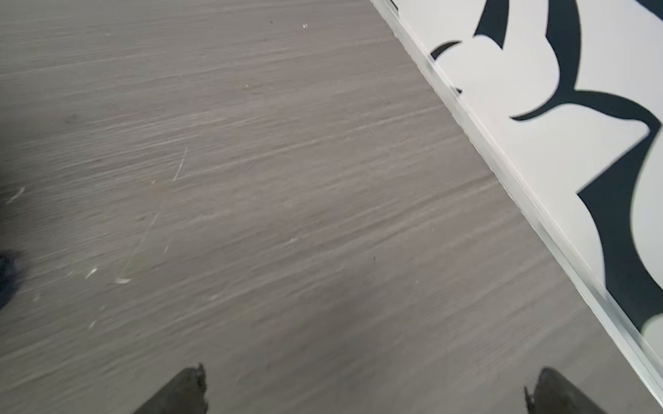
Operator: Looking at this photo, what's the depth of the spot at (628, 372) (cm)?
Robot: Close to 20.8 centimeters.
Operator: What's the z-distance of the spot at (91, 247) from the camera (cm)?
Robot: The spot at (91, 247) sits about 22.3 centimeters away.
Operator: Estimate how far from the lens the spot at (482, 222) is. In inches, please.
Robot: It's roughly 10.0 inches from the lens.
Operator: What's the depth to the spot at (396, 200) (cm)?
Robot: The spot at (396, 200) sits about 25.7 centimeters away.
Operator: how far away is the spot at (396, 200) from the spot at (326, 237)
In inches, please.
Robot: About 2.4 inches, straight-line.
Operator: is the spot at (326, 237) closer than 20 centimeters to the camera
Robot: No
